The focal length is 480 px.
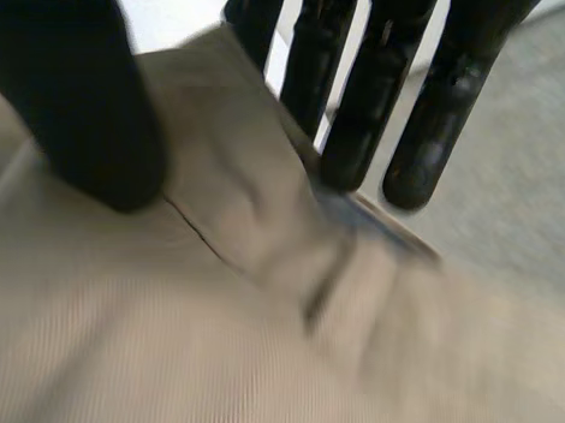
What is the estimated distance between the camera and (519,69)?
0.775 meters

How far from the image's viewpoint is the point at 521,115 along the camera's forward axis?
0.733 metres

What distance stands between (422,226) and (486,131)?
0.182m

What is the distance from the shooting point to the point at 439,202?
73.0cm

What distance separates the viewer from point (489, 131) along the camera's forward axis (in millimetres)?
746

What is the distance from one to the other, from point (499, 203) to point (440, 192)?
86 millimetres

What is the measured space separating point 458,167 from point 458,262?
0.158 meters

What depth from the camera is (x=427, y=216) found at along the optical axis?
72.9cm

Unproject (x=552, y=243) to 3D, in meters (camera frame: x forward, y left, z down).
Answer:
(0.624, -0.346, 0.041)

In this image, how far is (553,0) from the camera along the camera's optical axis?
80.6cm

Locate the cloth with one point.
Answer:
[176, 388]

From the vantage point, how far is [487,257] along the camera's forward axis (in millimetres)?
654

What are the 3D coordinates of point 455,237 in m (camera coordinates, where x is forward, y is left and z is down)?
(0.691, -0.246, 0.037)

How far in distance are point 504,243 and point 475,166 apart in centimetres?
13.5

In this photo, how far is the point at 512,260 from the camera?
638 mm
